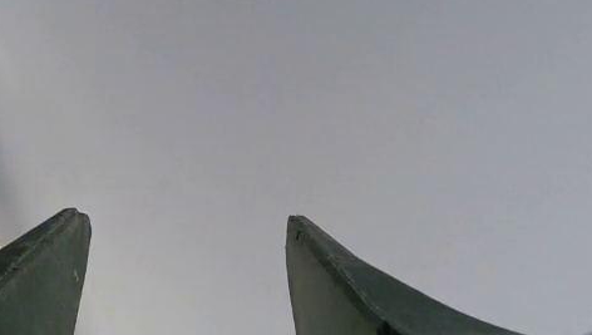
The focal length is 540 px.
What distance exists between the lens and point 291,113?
180 millimetres

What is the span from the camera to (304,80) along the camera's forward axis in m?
0.172

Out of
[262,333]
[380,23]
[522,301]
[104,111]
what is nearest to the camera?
[380,23]

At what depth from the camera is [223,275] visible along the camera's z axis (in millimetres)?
239

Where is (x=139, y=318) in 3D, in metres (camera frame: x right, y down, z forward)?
(-0.078, 0.076, 0.264)

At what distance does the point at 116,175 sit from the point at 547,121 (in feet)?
0.483

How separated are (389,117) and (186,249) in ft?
0.336

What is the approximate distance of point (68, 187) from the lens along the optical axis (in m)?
0.206

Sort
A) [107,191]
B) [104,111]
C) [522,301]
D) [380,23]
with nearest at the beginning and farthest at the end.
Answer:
[380,23] < [104,111] < [107,191] < [522,301]

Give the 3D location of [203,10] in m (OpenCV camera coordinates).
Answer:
(-0.027, -0.046, 0.157)

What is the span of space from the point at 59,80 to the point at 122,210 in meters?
0.061

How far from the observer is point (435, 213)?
0.688 feet

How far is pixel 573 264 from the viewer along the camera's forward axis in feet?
0.739

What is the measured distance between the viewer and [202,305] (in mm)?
254

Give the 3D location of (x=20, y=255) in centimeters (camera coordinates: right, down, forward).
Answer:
(-5.3, 1.7, 9.8)

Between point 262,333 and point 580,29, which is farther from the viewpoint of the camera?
point 262,333

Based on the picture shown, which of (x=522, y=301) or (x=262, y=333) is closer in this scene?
(x=522, y=301)

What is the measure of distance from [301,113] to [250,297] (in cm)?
10.5

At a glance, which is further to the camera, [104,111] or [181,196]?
[181,196]

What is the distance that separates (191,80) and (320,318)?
9.6 centimetres

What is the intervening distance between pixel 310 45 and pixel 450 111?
0.049 meters

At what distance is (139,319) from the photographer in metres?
0.264

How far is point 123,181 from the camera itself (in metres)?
0.202
